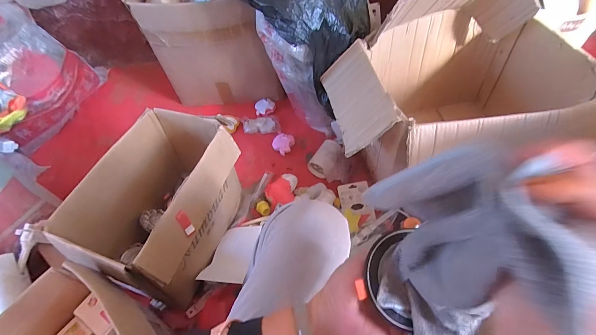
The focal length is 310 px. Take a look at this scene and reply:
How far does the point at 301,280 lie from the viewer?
1.343 ft

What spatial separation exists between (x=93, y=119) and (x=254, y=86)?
0.65 meters

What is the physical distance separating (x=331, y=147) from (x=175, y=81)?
613 millimetres

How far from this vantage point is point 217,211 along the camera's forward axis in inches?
31.43

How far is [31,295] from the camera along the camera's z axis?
51.3 centimetres

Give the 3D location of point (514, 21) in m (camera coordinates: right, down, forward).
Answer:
(0.566, -0.384, 0.823)

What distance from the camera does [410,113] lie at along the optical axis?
3.768ft

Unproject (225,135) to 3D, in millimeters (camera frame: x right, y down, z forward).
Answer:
(-168, -74, 734)

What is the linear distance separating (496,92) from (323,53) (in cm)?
66.0

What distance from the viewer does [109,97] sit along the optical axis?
129.4cm

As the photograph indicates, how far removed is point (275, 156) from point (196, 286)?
1.521ft

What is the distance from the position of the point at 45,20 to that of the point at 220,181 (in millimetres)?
1074

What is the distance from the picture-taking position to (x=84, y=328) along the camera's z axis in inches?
23.73

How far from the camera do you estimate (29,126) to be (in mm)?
1038

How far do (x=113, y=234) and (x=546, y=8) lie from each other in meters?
1.50

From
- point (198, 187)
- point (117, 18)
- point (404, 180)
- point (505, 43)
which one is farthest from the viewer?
point (117, 18)

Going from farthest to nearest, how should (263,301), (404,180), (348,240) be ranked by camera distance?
(348,240), (263,301), (404,180)

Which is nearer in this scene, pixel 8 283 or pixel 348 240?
pixel 348 240

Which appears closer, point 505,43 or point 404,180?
point 404,180

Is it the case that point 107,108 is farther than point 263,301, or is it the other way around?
point 107,108

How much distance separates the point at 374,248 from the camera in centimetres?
30.7

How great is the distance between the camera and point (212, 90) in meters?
1.16

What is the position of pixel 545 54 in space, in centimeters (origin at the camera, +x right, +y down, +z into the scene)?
(65.9, -30.3, 83.9)
